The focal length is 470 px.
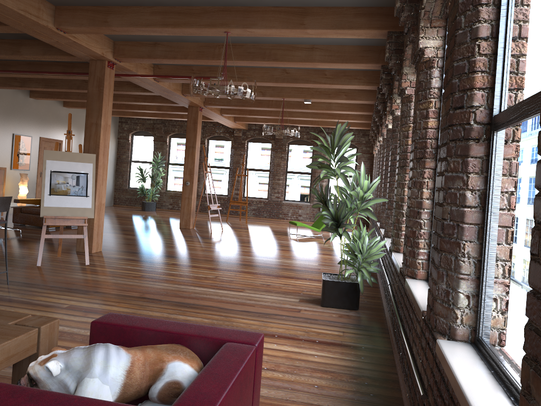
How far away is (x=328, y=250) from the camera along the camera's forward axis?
9796 mm

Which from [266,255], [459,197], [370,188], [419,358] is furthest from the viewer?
[266,255]

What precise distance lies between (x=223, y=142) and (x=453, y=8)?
14.7 metres

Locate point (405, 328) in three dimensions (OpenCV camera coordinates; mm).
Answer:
(989, 1078, 3430)

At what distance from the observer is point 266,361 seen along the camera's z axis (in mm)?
3532

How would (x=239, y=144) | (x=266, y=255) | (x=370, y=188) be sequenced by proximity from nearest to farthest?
(x=370, y=188), (x=266, y=255), (x=239, y=144)

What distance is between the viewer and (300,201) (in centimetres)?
1628

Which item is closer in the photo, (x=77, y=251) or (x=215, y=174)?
(x=77, y=251)

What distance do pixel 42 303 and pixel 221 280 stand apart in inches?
88.9

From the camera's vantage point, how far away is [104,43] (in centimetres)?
715

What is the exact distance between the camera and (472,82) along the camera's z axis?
7.12ft

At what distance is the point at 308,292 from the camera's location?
5.90 metres

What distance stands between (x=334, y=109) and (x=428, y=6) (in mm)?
7641

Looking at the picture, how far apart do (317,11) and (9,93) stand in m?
9.78

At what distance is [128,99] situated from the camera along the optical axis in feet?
39.8

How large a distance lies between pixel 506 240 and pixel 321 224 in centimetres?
1011

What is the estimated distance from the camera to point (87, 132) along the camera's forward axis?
7.48m

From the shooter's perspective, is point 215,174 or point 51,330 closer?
point 51,330

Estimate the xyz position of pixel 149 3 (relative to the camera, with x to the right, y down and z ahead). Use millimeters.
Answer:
(-1467, -2145, 5662)

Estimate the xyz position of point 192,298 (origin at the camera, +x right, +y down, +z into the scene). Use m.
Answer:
(-0.86, 1.30, 5.17)

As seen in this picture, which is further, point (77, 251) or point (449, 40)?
point (77, 251)

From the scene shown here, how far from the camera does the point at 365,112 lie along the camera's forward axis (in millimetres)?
11004

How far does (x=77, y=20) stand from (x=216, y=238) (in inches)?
225
